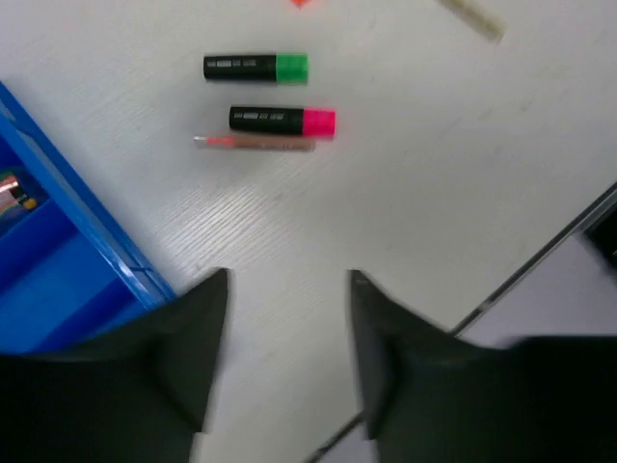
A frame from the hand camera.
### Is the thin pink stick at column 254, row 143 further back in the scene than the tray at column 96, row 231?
yep

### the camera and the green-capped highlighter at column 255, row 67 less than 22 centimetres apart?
nope

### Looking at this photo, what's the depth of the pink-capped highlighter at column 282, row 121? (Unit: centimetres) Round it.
Around 37 centimetres.

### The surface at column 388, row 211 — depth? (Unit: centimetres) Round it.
Its depth is about 38 centimetres.

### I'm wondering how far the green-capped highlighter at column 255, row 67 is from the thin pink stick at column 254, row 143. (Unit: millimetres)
Approximately 77 millimetres.

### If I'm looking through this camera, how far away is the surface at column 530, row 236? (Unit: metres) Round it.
0.38 metres.

